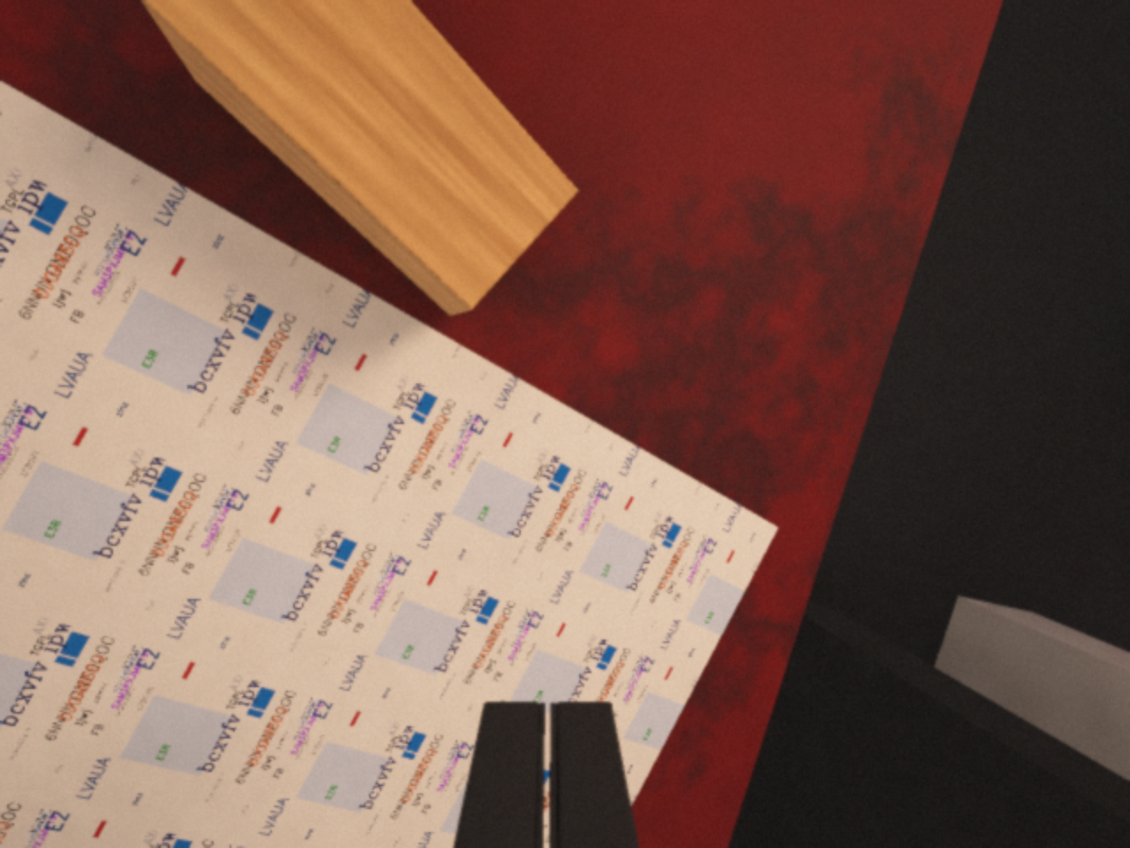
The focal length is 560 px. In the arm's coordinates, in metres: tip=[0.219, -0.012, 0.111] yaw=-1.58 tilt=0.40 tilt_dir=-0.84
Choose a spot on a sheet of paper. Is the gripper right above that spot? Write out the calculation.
Sheet of paper: at (295, 534)
Where the gripper would land: (463, 546)
Gap right in the picture ≈ -0.050 m
Gap up in the picture ≈ 0.009 m
Picture right, in the arm's axes = (cos(yaw), sin(yaw)) = (cos(-1.58), sin(-1.58)) = (-0.009, -1.000)
Picture up, in the arm's axes = (-sin(yaw), cos(yaw)) = (1.000, -0.009)
Move = gap right · picture right + gap up · picture up = -0.050 · (-0.009, -1.000) + 0.009 · (1.000, -0.009) = (0.009, 0.050) m
Goal = tip + move = (0.219, -0.012) + (0.009, 0.050) = (0.228, 0.038) m
Distance to move = √(0.009² + 0.050²) = 0.051 m
Lined up (within 0.02 m)? 0.051 ≥ 0.02, so no
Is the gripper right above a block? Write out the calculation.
Block: at (378, 129)
Where the gripper would land: (463, 546)
Gap right in the picture ≈ -0.024 m
Gap up in the picture ≈ 0.115 m
Picture right, in the arm's axes = (cos(yaw), sin(yaw)) = (cos(-1.58), sin(-1.58)) = (-0.009, -1.000)
Picture up, in the arm's axes = (-sin(yaw), cos(yaw)) = (1.000, -0.009)
Move = gap right · picture right + gap up · picture up = -0.024 · (-0.009, -1.000) + 0.115 · (1.000, -0.009) = (0.115, 0.023) m
Goal = tip + move = (0.219, -0.012) + (0.115, 0.023) = (0.334, 0.011) m
Distance to move = √(0.115² + 0.023²) = 0.117 m
Lined up (within 0.02 m)? 0.117 ≥ 0.02, so no
